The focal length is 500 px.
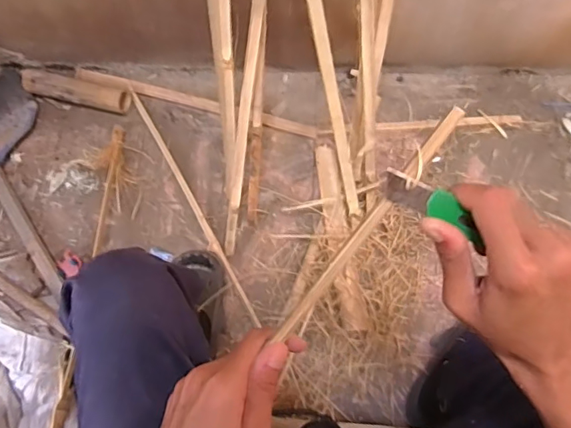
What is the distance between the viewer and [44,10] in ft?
3.466

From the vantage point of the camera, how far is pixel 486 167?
110.7 cm

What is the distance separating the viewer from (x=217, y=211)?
1081mm

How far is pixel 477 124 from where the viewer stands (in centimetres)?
112.9

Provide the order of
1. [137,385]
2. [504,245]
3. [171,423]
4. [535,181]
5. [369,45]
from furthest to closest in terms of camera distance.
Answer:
[535,181]
[369,45]
[137,385]
[171,423]
[504,245]

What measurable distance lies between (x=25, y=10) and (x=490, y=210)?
1092 mm

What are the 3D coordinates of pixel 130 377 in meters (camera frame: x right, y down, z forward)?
(-0.148, 0.156, 0.480)

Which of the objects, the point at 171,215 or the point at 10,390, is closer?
the point at 10,390

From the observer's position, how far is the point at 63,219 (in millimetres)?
1104

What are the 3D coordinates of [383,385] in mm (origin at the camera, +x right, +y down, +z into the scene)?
(185, 323, 941)

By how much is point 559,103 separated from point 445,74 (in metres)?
0.261

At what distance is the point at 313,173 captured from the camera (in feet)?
3.537

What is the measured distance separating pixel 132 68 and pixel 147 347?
36.10 inches

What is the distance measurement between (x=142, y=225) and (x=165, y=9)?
1.497ft

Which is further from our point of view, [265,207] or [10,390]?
[265,207]

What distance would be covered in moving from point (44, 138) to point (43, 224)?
0.215 metres

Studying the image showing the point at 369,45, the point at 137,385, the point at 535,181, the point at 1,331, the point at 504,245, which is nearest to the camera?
the point at 504,245

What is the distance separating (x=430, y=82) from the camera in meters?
1.178

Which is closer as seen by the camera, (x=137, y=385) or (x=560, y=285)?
(x=560, y=285)

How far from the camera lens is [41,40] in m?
1.141

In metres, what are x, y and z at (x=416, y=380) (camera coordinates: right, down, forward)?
(0.247, 0.313, 0.941)

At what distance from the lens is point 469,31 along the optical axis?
1064 mm

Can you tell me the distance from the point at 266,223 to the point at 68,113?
552mm
